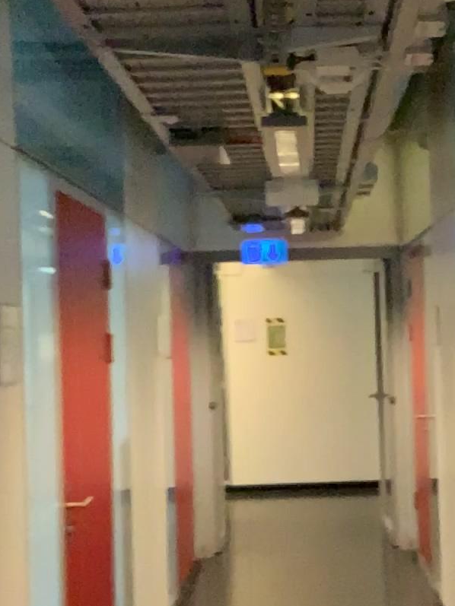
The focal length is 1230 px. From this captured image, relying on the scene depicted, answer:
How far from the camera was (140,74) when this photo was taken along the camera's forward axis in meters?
3.44

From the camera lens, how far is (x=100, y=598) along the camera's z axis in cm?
470

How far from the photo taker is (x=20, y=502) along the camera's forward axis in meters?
3.49

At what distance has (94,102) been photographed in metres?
4.04

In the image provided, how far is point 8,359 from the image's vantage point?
3.41 metres

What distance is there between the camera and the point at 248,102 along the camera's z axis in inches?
149
